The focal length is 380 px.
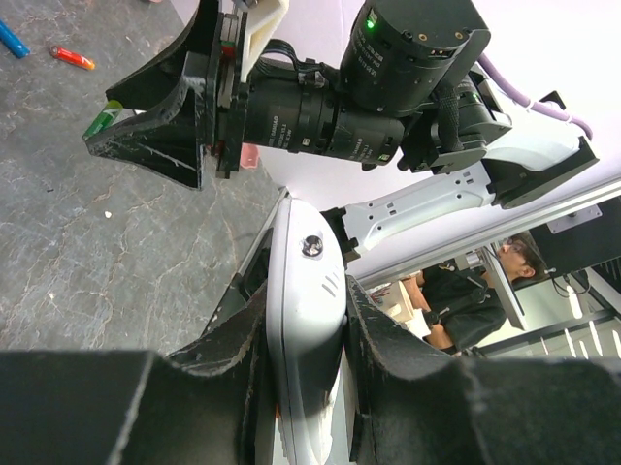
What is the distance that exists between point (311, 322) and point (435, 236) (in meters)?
0.814

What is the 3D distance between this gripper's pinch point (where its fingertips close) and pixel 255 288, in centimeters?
38.4

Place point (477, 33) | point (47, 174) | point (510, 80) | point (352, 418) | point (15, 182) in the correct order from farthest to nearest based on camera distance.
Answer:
point (510, 80) > point (47, 174) > point (15, 182) > point (477, 33) > point (352, 418)

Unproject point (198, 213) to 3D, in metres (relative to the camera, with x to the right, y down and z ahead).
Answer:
(-0.150, -0.025, 0.482)

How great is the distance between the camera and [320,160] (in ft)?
2.722

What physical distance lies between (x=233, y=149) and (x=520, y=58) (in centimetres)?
70.1

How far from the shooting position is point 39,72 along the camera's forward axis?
0.333 m

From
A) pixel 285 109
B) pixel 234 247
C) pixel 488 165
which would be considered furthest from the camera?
pixel 234 247

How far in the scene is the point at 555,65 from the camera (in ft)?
2.334

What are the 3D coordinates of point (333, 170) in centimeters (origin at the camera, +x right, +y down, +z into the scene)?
(3.7, -13.8, 84.1)

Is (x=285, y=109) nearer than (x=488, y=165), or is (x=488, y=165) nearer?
(x=285, y=109)

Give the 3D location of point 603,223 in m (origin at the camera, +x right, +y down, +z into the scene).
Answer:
(0.684, -0.024, 0.898)

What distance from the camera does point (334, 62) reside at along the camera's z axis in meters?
0.741

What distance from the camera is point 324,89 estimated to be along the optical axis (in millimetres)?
240

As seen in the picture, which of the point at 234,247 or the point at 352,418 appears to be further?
the point at 234,247

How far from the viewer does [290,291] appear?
10.0 cm

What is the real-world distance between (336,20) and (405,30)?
0.609 meters

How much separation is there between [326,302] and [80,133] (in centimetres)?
35.0

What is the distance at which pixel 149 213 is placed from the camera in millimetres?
396

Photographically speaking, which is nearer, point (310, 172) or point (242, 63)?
point (242, 63)

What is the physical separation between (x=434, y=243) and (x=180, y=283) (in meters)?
0.632

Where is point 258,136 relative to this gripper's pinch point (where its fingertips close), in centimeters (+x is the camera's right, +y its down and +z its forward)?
(-3.5, -8.3, 9.7)

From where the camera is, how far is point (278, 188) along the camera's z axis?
85.8 cm

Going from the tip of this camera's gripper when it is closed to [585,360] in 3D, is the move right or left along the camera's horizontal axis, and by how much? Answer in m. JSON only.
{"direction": "right", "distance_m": 0.026}

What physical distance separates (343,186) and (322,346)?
0.770m

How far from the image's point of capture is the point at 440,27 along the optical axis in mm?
185

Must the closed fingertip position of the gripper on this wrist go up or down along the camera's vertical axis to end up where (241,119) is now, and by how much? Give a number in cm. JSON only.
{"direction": "up", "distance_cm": 8.4}
